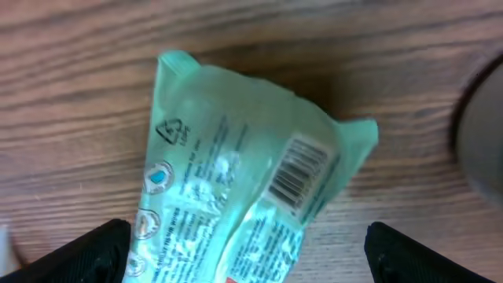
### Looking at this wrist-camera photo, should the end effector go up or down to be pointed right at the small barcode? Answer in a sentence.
In the wrist camera image, pointing straight at the small barcode requires the gripper to move up.

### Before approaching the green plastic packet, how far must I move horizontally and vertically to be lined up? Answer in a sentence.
To face the green plastic packet head-on, the hand should translate 0.1 inches to the right and 1.3 inches up.

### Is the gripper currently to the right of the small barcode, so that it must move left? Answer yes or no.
no

